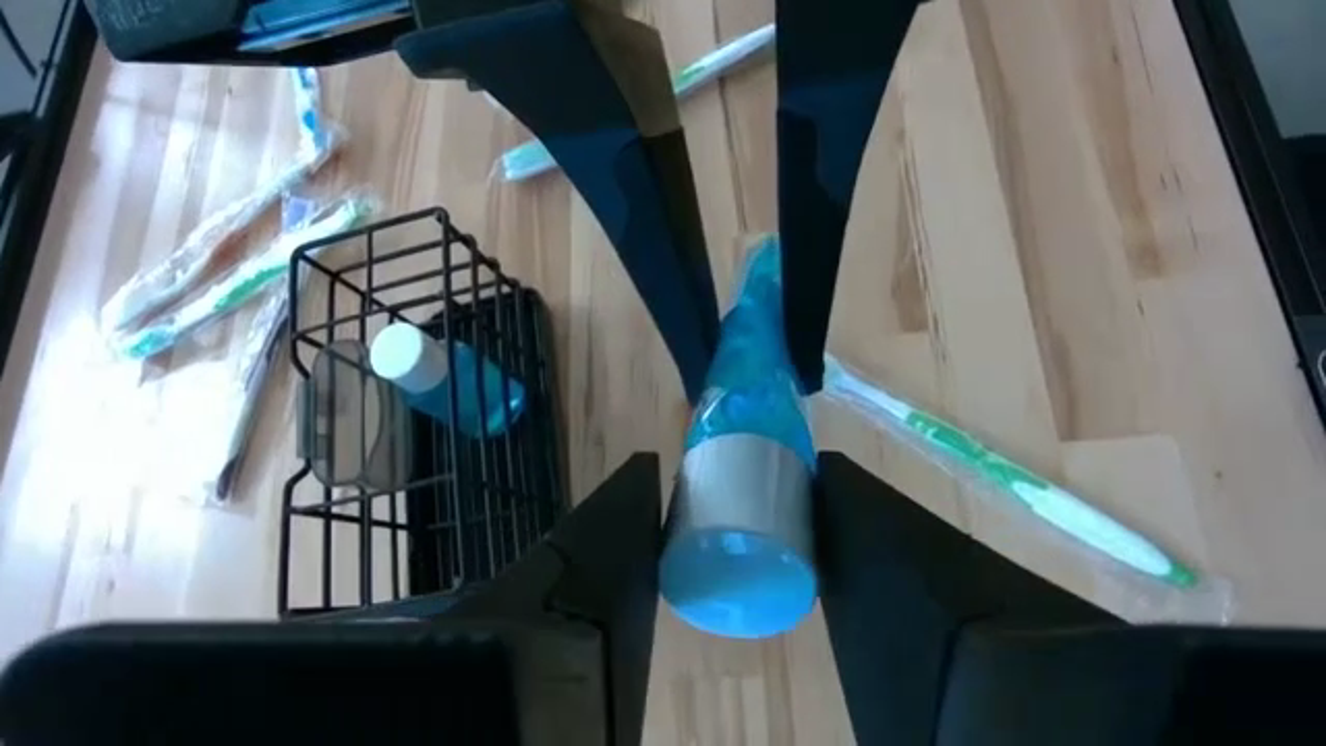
If this photo were mirrored left-to-right, would the white cap at (x=407, y=355) appear on the right or left of the toothbrush at (x=949, y=444)?
right
If the two objects switched spots, which would shift left in the camera's view, the toothbrush at (x=949, y=444) or the white cap at (x=407, y=355)?
the toothbrush
